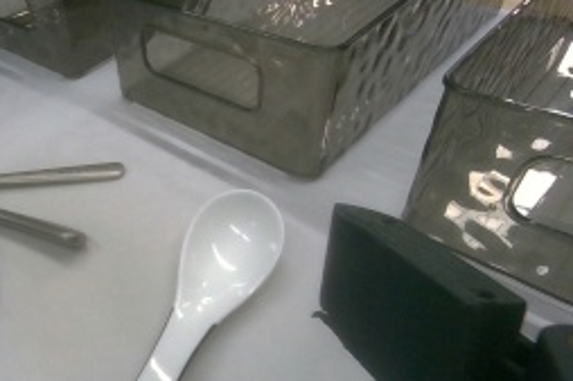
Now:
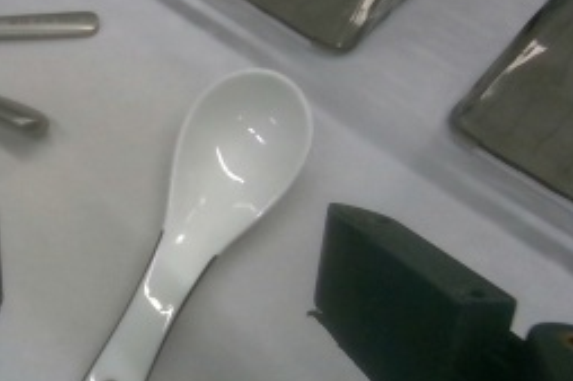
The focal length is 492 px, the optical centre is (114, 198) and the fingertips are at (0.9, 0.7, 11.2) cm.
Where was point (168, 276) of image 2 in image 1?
[177, 339]
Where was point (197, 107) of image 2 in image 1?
[197, 218]
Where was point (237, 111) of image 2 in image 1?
[227, 219]
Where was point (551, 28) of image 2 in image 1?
[442, 145]
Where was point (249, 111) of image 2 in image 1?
[235, 219]
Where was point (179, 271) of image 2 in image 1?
[186, 336]
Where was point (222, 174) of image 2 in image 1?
[218, 265]
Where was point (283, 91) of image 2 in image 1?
[259, 203]
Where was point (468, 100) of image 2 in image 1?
[408, 204]
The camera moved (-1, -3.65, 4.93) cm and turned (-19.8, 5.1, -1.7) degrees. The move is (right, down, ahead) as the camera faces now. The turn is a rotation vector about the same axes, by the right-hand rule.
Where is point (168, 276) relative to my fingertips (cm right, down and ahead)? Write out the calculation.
In image 1: (177, 339)
Lens distortion: small
With the camera's turn undone = (177, 339) rotated by (19.8, -5.1, 1.7) degrees = (129, 166)
Disparity in y = 166 − 276 = -110 px
Pixels from centre = 166 − 198 = -32 px
Depth = (focal length × move down − pixels from centre × move ahead) ÷ disparity = (492 × (-3.65) − (-32) × 4.93) ÷ (-110) = (-1795.8 − (-157.76)) ÷ (-110) = -1638.04 ÷ (-110) = 14.9 cm
Right of the camera = (x − centre x) × depth ÷ focal length = (168 − 114) × 14.9 ÷ 492 = 1.6 cm
Down from the camera = (y − centre y) × depth ÷ focal length = (276 − 198) × 14.9 ÷ 492 = 2.4 cm
From the fingertips = (right, down, depth) − fingertips = (1.6, 2.4, 14.9) − (0.9, 0.7, 11.2) = (0.7, 1.7, 3.7) cm
Would closing now pinch that exact spot? no
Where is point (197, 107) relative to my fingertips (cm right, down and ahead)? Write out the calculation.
In image 1: (197, 218)
Lens distortion: small
With the camera's turn undone = (197, 218) rotated by (19.8, -5.1, 1.7) degrees = (157, 46)
Disparity in y = 46 − 107 = -61 px
Pixels from centre = 46 − 198 = -152 px
Depth = (focal length × move down − pixels from centre × move ahead) ÷ disparity = (492 × (-3.65) − (-152) × 4.93) ÷ (-61) = (-1795.8 − (-749.36)) ÷ (-61) = -1046.44 ÷ (-61) = 17.2 cm
Right of the camera = (x − centre x) × depth ÷ focal length = (197 − 114) × 17.2 ÷ 492 = 2.9 cm
Down from the camera = (y − centre y) × depth ÷ focal length = (107 − 198) × 17.2 ÷ 492 = -3.2 cm
From the fingertips = (right, down, depth) − fingertips = (2.9, -3.2, 17.2) − (0.9, 0.7, 11.2) = (2.0, -3.9, 6.0) cm
Would closing now pinch that exact spot? no
